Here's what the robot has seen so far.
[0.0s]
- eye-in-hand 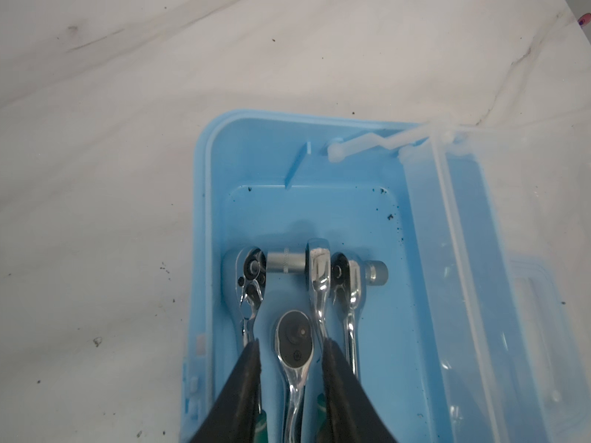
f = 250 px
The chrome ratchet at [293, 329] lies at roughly 152 millimeters from the camera.
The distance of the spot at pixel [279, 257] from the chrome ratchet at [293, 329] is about 41 millimeters.
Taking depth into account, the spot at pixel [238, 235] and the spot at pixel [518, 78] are 360 millimeters apart.
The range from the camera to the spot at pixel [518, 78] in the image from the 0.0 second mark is 286 millimeters.
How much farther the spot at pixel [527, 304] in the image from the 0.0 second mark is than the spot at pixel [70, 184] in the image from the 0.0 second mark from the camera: 64 millimeters.
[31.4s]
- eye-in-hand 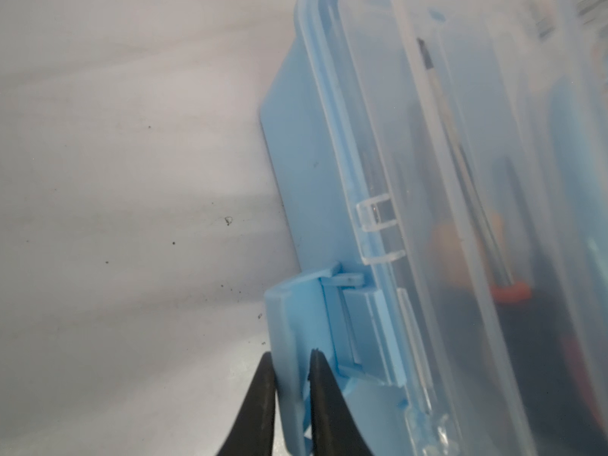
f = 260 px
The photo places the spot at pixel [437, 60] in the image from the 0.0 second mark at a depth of 259 millimeters.
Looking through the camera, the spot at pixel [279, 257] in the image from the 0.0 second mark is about 160 millimeters away.
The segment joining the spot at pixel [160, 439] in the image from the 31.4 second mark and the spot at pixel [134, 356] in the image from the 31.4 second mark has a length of 37 millimeters.
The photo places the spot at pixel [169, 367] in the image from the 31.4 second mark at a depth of 120 millimeters.
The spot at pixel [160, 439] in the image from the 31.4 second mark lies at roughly 115 millimeters from the camera.
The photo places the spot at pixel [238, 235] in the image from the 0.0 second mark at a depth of 170 millimeters.
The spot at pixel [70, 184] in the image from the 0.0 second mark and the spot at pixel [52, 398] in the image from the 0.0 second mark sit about 113 millimeters from each other.
